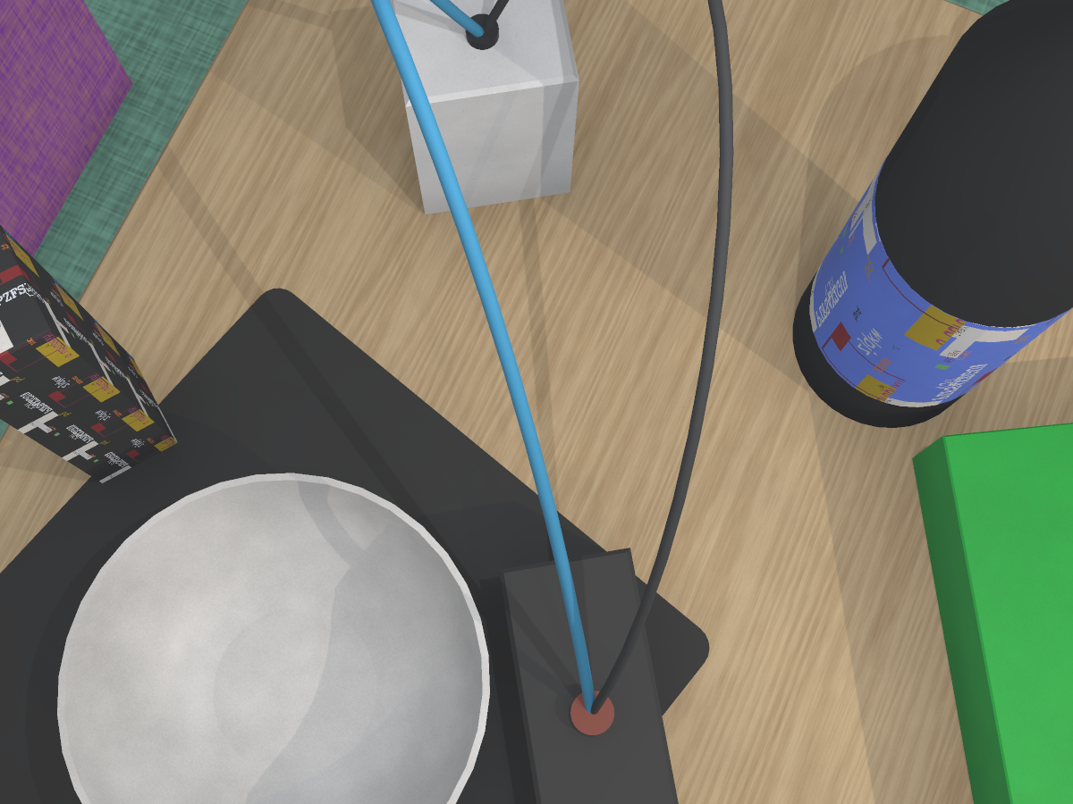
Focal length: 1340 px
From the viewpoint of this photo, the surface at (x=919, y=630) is 606 millimetres away.
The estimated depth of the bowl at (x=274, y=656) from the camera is 596 millimetres.
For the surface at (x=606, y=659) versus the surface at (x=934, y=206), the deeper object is the surface at (x=606, y=659).
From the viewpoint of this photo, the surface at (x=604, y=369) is 635 millimetres away.
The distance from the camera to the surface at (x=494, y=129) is 576 millimetres.
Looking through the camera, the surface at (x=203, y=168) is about 659 millimetres away.
